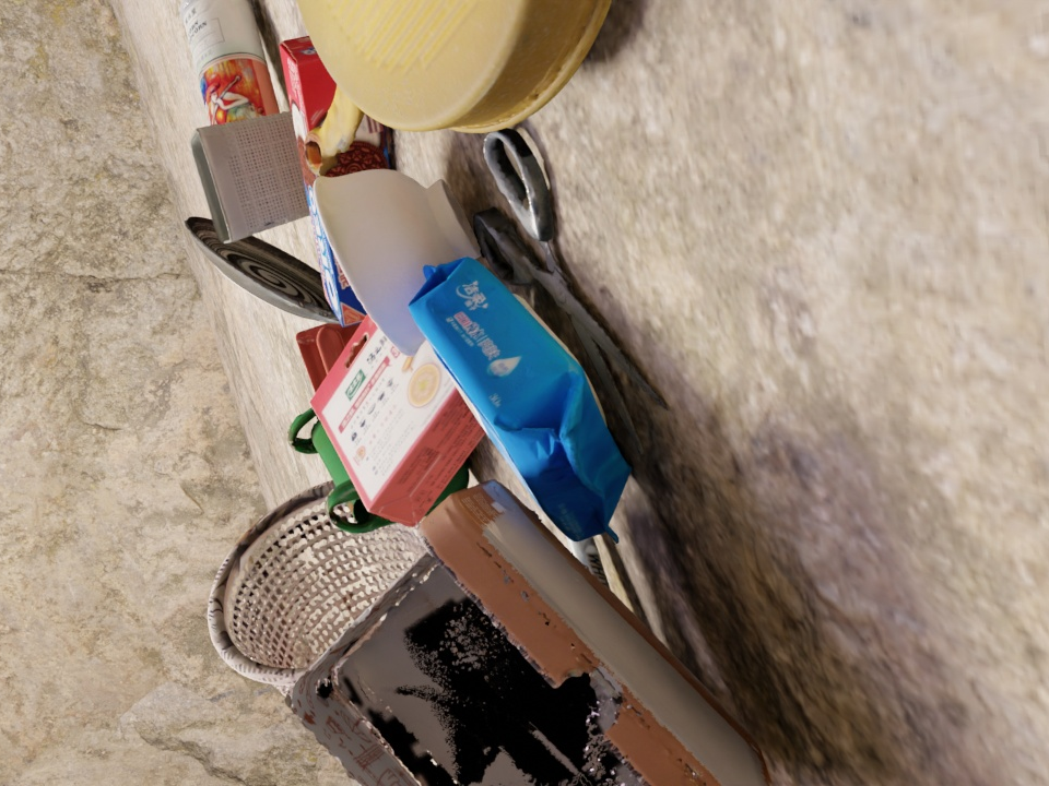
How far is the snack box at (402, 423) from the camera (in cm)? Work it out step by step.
Edges: (310, 329), (415, 525)
Real size ≈ 14.9 cm
Apparent size = √((415 − 310)² + (525 − 329)²) = 222 px
Focal length ≈ 1000 px
Distance from the camera = focal length × real size / apparent size = 1000 × 14.9 / 222 = 67.1 cm
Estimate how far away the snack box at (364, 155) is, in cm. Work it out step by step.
Edges: (304, 36), (357, 322)
Real size ≈ 21.1 cm
Apparent size = √((357 − 304)² + (322 − 36)²) = 291 px
Distance from the camera = focal length × real size / apparent size = 1000 × 21.1 / 291 = 72.5 cm
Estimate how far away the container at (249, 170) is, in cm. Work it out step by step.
Edges: (238, 121), (264, 230)
Real size ≈ 9.1 cm
Apparent size = √((264 − 238)² + (230 − 121)²) = 112 px
Distance from the camera = focal length × real size / apparent size = 1000 × 9.1 / 112 = 81.2 cm
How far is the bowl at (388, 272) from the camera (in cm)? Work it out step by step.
Edges: (318, 177), (414, 353)
Real size ≈ 11.6 cm
Apparent size = √((414 − 318)² + (353 − 177)²) = 200 px
Distance from the camera = focal length × real size / apparent size = 1000 × 11.6 / 200 = 58.0 cm
